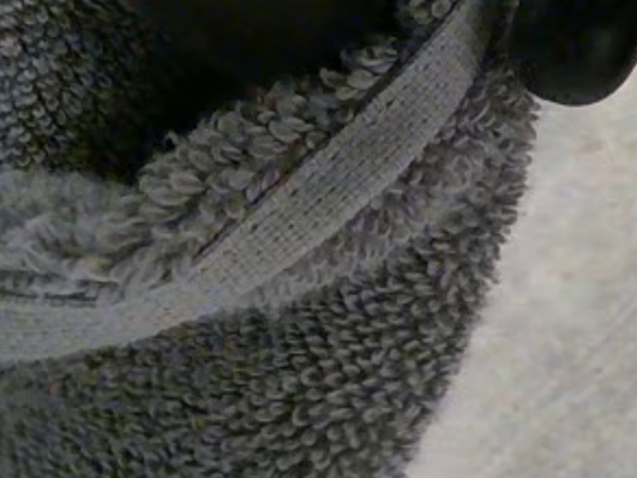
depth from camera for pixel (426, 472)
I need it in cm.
75.0 centimeters.
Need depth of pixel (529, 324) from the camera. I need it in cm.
72.0 centimeters.
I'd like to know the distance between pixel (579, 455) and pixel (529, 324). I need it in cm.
11.2 centimeters.
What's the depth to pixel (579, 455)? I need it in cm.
67.9 centimeters.
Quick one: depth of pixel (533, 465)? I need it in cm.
69.9 centimeters.
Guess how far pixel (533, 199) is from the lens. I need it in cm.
73.4 centimeters.
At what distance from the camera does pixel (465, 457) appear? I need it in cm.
73.2 centimeters.
